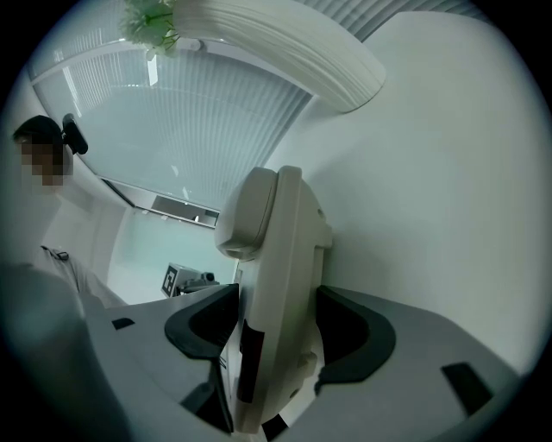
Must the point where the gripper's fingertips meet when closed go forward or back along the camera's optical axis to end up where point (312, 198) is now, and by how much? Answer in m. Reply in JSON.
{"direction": "back", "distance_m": 0.024}

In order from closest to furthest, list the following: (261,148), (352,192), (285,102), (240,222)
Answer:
1. (240,222)
2. (352,192)
3. (285,102)
4. (261,148)

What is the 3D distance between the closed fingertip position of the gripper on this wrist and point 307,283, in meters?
0.045

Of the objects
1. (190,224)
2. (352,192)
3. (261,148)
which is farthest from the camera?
(190,224)

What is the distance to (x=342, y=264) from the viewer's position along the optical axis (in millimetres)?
97

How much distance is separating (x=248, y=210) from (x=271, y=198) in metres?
0.014

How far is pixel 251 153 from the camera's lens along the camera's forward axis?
1.672 ft

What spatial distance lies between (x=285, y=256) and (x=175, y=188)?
3.522ft

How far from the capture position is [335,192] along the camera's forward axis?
13.0 cm

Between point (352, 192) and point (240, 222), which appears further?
point (352, 192)

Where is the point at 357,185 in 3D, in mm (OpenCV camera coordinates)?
(73, -31, 104)

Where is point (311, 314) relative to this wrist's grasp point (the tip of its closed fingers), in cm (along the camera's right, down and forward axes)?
(3.1, 1.2, -3.0)

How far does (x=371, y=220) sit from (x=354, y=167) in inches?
2.27

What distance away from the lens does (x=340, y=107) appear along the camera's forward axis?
12.2 cm

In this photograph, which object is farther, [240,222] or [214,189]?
[214,189]

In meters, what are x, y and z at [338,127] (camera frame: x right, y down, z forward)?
(0.083, -0.124, 0.144)

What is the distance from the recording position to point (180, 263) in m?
1.507

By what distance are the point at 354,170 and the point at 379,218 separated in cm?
5.6

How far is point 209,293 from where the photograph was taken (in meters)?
0.068

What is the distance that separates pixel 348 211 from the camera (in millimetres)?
108

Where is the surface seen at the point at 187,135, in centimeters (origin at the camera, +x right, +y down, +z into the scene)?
(-36.7, -34.7, 41.9)

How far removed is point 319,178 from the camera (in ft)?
0.530

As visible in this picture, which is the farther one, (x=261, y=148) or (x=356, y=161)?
(x=261, y=148)

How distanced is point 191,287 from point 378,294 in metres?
0.258

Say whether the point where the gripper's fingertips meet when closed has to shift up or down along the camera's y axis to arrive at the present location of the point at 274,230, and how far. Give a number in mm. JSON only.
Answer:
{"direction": "up", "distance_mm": 48}

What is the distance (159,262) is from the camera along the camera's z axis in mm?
1377

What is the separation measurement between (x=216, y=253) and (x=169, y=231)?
2.453 ft
